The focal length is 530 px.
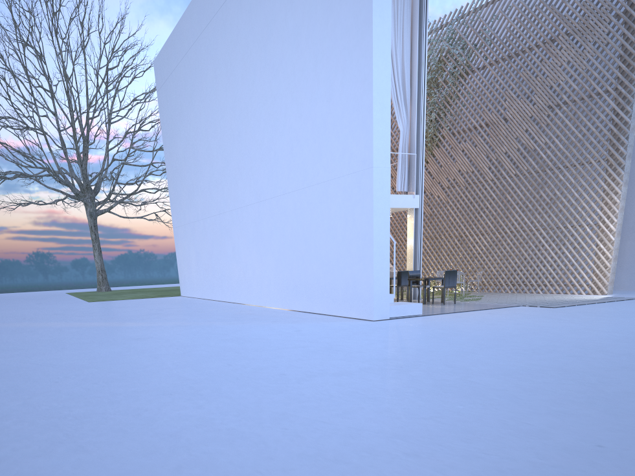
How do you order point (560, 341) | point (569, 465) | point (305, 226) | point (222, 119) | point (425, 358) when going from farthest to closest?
1. point (222, 119)
2. point (305, 226)
3. point (560, 341)
4. point (425, 358)
5. point (569, 465)

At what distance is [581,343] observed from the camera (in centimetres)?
360

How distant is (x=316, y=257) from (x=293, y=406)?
434 cm

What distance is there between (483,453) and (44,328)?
582 centimetres

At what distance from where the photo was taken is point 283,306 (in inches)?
290

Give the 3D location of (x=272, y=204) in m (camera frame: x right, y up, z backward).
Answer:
(-0.59, 0.39, -7.57)

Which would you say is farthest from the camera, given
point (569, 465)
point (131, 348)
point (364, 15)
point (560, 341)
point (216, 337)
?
point (364, 15)

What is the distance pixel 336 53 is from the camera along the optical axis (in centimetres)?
610

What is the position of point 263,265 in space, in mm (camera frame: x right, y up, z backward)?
(-765, -368, -7932)

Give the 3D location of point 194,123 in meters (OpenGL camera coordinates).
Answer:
(-2.06, 1.76, -10.27)

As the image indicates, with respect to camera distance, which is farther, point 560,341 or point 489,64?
point 489,64

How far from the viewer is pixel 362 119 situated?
5683 millimetres

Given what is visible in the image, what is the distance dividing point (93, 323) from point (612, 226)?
674 cm

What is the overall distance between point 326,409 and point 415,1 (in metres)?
7.05

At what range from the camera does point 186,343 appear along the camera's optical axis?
14.4 ft

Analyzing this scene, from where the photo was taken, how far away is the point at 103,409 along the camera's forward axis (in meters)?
2.29

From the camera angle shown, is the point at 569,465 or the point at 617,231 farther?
the point at 617,231

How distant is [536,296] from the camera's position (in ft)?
25.3

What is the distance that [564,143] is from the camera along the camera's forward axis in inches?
329

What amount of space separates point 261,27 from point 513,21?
3806 mm

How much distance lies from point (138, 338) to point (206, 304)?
13.6 ft

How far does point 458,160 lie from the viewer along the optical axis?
9.83m

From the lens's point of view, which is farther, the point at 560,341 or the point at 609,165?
the point at 609,165
